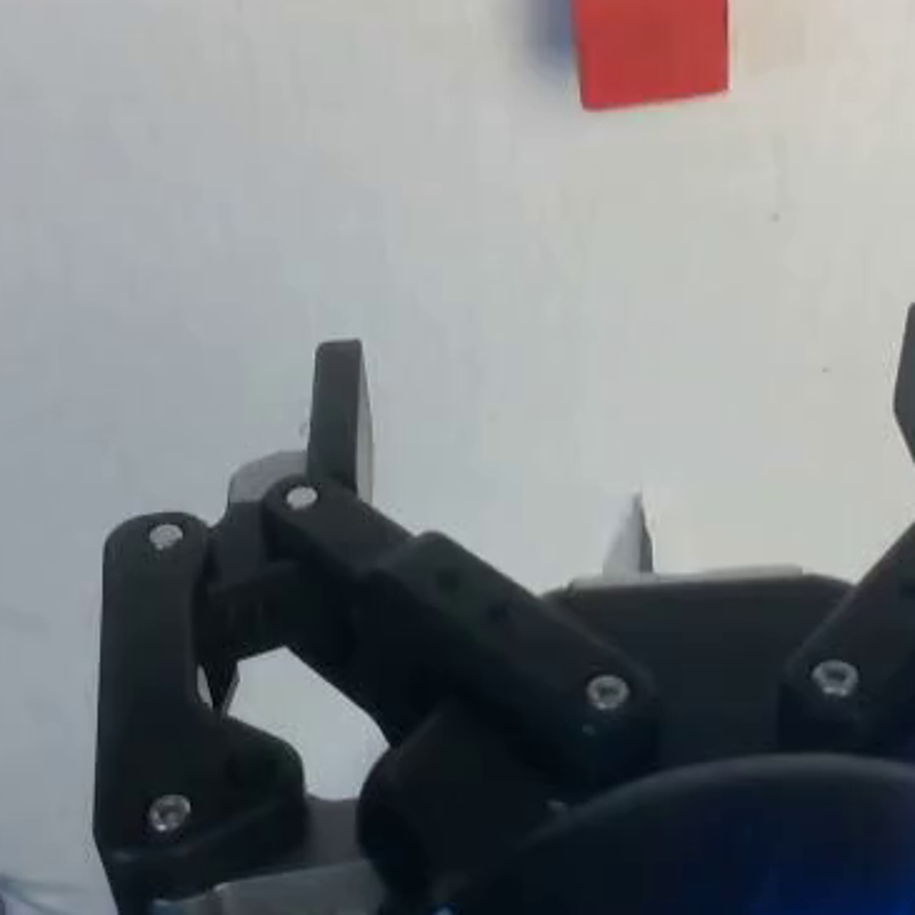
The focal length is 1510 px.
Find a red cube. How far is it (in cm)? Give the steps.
Pixel: (651, 23)
Endpoints: (573, 26), (728, 26)
Apparent span = 728 - 573 = 155 px
Actual span ~ 4.9 cm
Distance = focal length * actual span / apparent span = 1510 * 4.9 / 155 = 47.7 cm
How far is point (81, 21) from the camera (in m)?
0.539
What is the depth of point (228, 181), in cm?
58.3
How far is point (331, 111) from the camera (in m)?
0.563
